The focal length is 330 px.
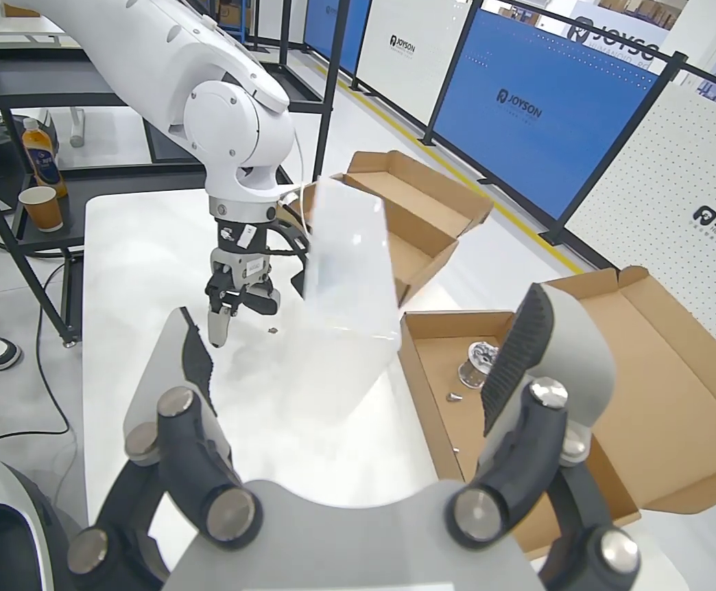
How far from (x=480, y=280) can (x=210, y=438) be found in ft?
5.21

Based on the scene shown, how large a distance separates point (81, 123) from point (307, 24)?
3232mm

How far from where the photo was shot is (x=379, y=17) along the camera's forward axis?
2.73m

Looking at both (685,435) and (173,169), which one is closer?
(685,435)

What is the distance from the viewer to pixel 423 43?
2405mm

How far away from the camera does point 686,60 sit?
4.145 ft

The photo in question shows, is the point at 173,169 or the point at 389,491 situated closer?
the point at 389,491

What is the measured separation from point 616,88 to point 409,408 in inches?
79.64

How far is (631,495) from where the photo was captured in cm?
34.4

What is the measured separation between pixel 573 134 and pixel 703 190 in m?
0.69

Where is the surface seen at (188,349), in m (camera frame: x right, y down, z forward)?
(-0.050, 0.016, 0.100)

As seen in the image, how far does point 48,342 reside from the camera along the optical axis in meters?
0.97

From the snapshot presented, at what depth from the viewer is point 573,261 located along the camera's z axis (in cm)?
185.2

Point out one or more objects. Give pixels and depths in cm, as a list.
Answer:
- bottle (40, 156): 81.9 cm
- screw (450, 395): 48.1 cm
- paper cup (37, 206): 76.5 cm

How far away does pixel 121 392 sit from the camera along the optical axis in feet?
1.30

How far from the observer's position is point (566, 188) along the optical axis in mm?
1818

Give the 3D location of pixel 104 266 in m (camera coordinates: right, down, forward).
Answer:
(-0.390, -0.042, 0.507)

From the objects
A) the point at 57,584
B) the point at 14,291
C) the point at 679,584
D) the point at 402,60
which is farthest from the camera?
the point at 402,60
